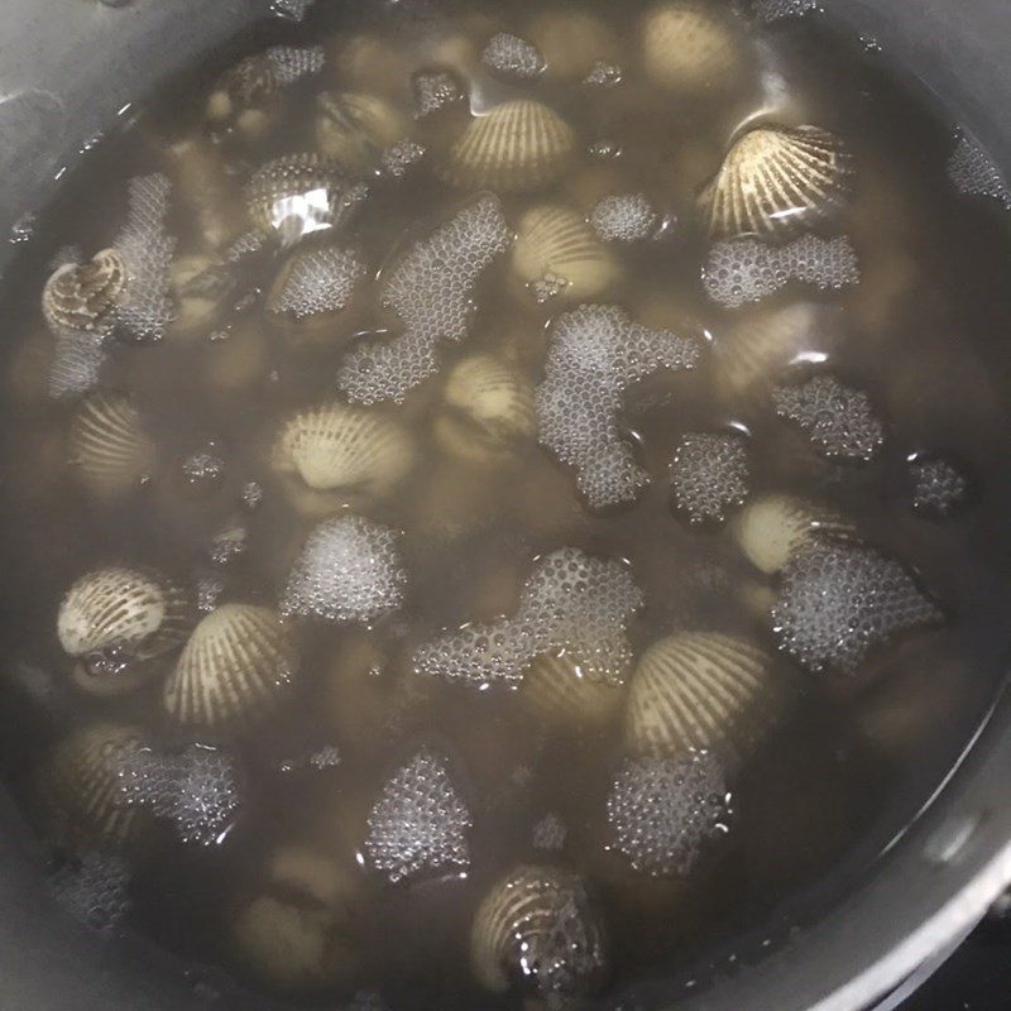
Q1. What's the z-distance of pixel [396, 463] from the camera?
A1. The camera is 35.0 centimeters from pixel [396, 463].

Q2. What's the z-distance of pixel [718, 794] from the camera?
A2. The camera is 31.8 centimeters from pixel [718, 794].

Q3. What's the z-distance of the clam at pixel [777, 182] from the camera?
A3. The camera is 35.8 centimeters from the clam at pixel [777, 182].

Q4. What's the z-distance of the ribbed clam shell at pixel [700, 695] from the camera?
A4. The camera is 32.0 centimeters from the ribbed clam shell at pixel [700, 695].

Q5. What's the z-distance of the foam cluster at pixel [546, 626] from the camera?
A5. The camera is 33.1 centimeters from the foam cluster at pixel [546, 626].

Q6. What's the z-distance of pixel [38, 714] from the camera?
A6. The camera is 34.2 centimeters from pixel [38, 714].

